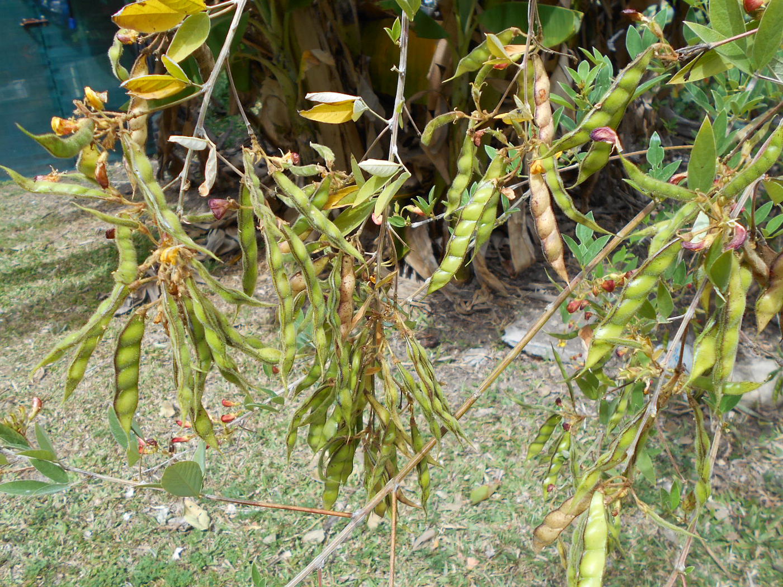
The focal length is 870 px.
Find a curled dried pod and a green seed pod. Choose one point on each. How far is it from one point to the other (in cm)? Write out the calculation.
Curled dried pod: pixel (546, 224), depth ≈ 47.6 cm
Green seed pod: pixel (248, 240), depth ≈ 44.2 cm
Offset across the image ≈ 15.8 cm
Depth offset = 47.6 - 44.2 = 3.4 cm
Total distance = √(offset across the image² + depth offset²) = √(15.8² + 3.4²) = 16.2 cm
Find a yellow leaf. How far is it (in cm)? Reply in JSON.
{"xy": [154, 86], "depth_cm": 42.0}
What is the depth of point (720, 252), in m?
0.420
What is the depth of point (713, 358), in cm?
46.1
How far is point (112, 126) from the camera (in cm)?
39.5
